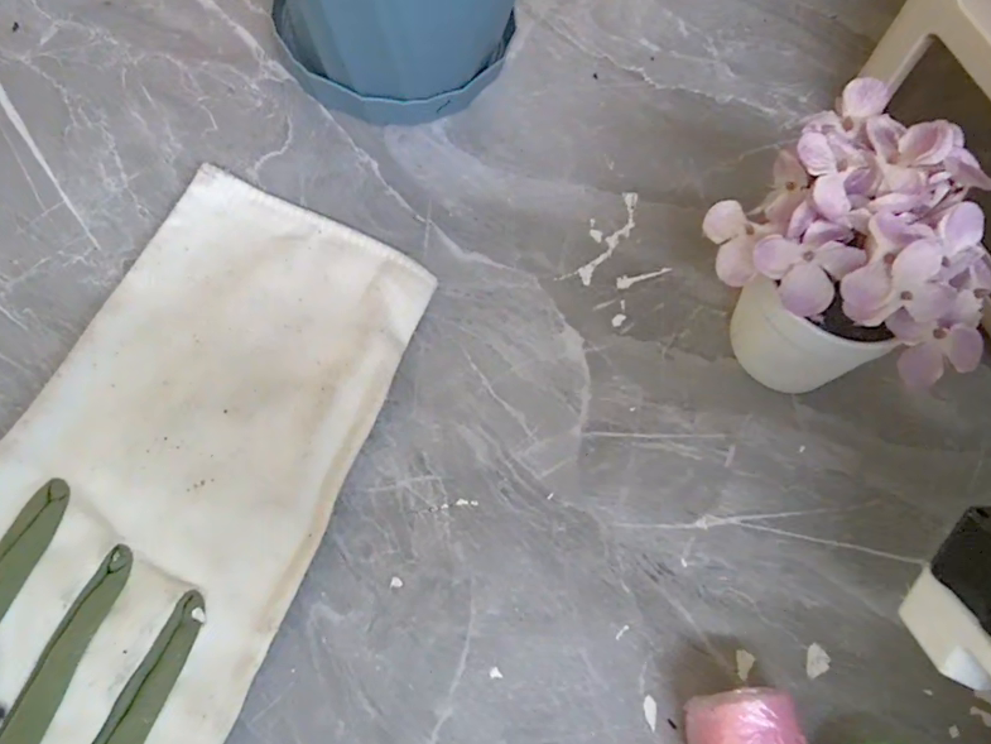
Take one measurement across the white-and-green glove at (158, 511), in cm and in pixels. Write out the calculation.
Physical span ≈ 13.5 cm
Edge pixels: (1, 437), (301, 580)
Apparent span = sqrt((301 - 1)^2 + (580 - 437)^2) = 332 px
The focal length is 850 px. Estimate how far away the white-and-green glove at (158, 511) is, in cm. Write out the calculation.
Distance from the camera = focal length * physical span / apparent span = 850 * 13.5 / 332 = 34.6 cm
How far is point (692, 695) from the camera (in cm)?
32.6
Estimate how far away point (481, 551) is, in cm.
34.8
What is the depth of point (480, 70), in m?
0.43
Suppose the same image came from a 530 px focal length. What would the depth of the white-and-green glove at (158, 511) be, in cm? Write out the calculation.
Distance from the camera = focal length * physical span / apparent span = 530 * 13.5 / 332 = 21.6 cm
